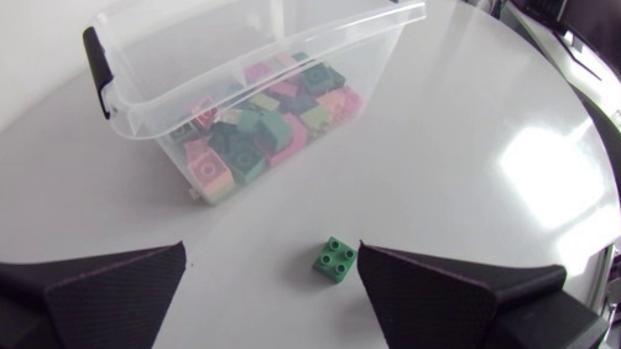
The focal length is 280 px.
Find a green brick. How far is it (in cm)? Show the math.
Pixel: (334, 260)
Opposite edges: (325, 276), (344, 244)
Size in pixels = sqrt((344 - 325)^2 + (276 - 244)^2) = 37 px
True size: about 3.4 cm
Depth = focal length * true size / size in pixels = 280 * 3.4 / 37 = 25.7 cm
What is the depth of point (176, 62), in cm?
28.8
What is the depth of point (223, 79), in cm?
13.9
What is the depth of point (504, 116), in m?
0.354
